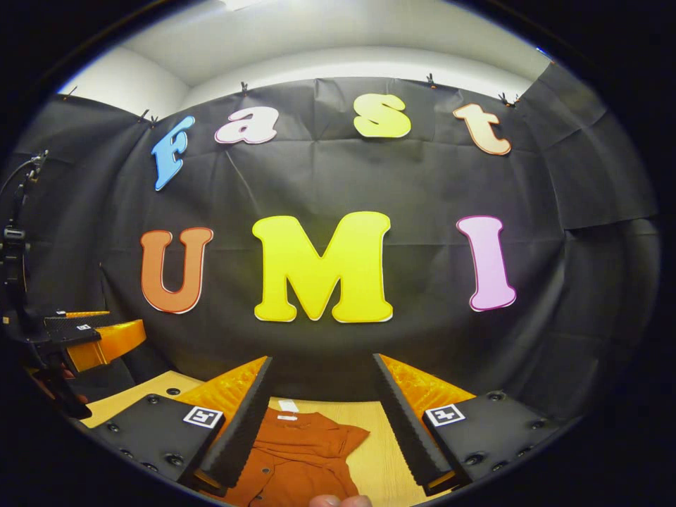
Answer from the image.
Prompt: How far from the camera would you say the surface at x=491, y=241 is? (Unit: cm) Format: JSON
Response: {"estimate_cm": 55.1}

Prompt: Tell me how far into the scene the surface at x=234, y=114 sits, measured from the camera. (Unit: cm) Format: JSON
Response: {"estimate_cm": 61.9}

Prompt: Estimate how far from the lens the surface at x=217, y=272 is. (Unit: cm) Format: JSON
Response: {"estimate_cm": 57.4}

